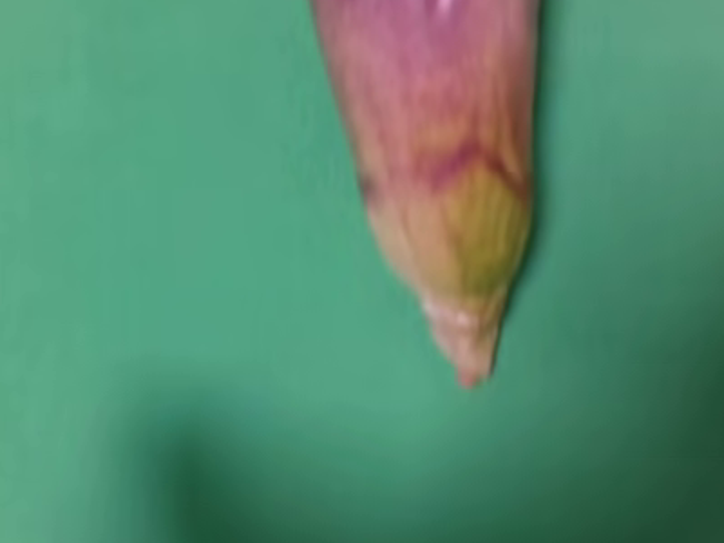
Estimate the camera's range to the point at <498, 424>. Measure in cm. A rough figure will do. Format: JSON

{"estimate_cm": 20}

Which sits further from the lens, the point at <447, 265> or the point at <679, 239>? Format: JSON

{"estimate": "point at <679, 239>"}

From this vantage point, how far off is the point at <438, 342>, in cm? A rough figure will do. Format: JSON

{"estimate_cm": 19}

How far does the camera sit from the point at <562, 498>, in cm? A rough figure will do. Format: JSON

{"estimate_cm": 21}

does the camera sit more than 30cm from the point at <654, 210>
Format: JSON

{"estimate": false}

